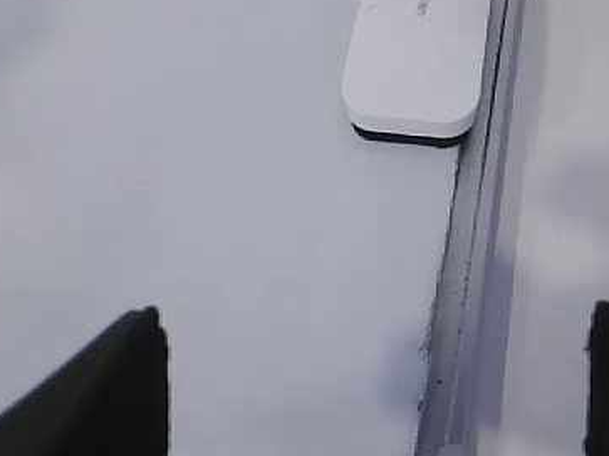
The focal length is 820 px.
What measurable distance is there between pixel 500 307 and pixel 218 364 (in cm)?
11.5

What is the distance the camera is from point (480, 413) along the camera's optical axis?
1.021ft

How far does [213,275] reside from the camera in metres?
0.351

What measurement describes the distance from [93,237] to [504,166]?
18.4 centimetres

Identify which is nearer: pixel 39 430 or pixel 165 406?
pixel 39 430

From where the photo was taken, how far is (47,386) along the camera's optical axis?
0.099 meters

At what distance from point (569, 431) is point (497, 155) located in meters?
0.126

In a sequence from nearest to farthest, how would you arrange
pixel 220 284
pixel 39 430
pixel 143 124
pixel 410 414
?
pixel 39 430 → pixel 410 414 → pixel 220 284 → pixel 143 124

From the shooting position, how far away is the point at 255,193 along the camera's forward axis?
0.370 metres

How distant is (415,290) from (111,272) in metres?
0.128

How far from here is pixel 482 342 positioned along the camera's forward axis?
1.066ft

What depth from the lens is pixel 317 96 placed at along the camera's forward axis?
396 mm

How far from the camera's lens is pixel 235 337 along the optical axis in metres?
0.335

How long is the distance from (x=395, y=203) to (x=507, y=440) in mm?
110

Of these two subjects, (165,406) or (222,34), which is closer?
(165,406)

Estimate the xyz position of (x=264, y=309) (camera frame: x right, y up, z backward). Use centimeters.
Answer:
(-1.6, -3.3, -34.0)

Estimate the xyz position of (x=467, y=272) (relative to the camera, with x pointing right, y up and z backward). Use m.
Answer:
(0.067, -0.018, -0.336)

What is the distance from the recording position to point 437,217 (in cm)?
35.1

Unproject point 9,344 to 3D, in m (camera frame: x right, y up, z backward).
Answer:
(-0.117, -0.046, -0.346)

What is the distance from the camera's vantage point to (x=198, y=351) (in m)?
0.334

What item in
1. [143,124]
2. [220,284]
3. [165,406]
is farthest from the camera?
[143,124]

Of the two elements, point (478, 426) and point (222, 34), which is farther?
point (222, 34)

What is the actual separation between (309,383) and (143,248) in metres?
0.097
